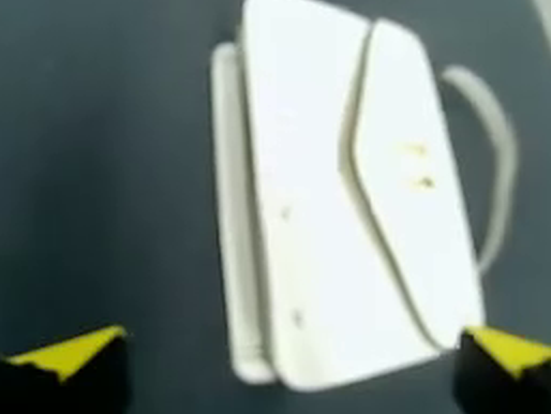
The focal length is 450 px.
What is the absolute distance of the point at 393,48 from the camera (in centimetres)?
25.9

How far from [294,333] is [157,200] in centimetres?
10.7

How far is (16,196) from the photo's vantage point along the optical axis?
0.701 ft

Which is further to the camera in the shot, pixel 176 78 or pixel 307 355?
pixel 176 78

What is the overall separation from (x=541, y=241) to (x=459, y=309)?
0.176 m

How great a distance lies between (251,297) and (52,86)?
0.537ft

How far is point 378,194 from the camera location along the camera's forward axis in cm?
21.9

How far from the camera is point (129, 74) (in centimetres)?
25.5

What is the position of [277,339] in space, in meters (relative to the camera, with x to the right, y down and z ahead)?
(0.001, 0.055, 0.183)

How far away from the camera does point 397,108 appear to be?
0.802ft

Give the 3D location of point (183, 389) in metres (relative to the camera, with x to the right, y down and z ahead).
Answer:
(-0.047, 0.094, 0.219)

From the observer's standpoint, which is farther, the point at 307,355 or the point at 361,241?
the point at 361,241

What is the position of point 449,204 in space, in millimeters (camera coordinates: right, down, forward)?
(96, 0, 240)

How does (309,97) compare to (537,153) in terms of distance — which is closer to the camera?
(309,97)

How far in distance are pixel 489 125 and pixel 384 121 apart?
0.173 metres

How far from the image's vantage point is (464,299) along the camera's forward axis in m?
0.228

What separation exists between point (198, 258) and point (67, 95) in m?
0.120

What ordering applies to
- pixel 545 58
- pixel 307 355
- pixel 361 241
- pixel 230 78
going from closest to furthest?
pixel 307 355
pixel 361 241
pixel 230 78
pixel 545 58

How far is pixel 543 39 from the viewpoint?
44.2 centimetres

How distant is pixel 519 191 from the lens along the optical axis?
1.136ft

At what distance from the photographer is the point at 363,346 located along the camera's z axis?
196 millimetres

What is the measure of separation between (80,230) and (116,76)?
95 mm

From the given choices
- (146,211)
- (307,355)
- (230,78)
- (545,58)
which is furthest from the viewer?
(545,58)
